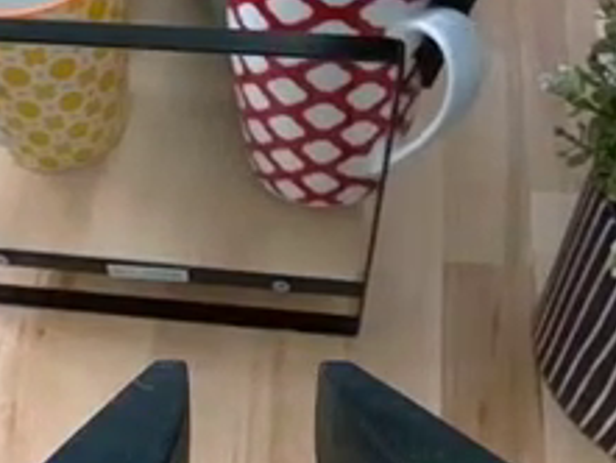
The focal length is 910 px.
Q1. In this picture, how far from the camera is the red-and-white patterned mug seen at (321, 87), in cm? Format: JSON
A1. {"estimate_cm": 32.6}

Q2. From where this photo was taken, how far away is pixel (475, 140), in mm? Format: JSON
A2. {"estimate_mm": 510}

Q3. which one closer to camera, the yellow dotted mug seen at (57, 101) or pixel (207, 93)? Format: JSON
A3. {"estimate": "yellow dotted mug seen at (57, 101)"}

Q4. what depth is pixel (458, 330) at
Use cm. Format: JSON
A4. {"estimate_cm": 43.7}

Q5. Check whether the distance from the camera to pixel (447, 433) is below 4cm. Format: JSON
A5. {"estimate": false}

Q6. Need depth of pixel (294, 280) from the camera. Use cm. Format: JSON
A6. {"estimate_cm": 40.0}

